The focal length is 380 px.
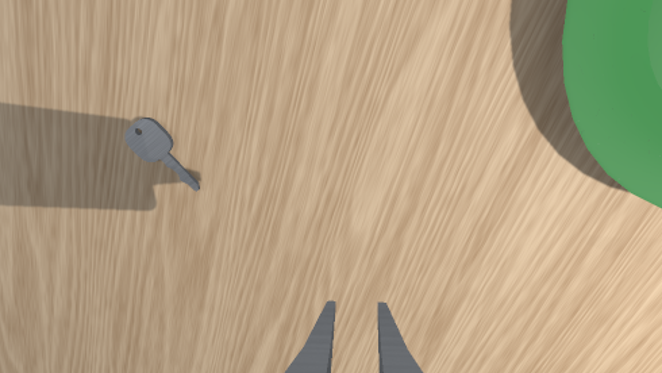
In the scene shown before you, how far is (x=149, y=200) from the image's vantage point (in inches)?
9.59

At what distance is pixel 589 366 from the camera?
268mm

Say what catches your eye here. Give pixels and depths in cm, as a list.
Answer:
- key [157, 147]: 22.4 cm

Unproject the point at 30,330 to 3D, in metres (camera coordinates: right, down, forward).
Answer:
(-0.222, 0.106, 0.304)

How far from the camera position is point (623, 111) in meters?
0.18

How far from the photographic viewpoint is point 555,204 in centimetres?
21.7

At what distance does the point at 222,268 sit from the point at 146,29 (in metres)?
0.15

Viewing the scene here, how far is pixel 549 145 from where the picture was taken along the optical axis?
202 mm

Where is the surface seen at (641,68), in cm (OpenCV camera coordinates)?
(15.1, -5.8, 17.5)

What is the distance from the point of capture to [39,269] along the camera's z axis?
0.28m

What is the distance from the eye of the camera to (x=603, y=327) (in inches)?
9.93

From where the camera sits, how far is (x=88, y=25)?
20.1 cm

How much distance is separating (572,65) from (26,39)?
0.27m
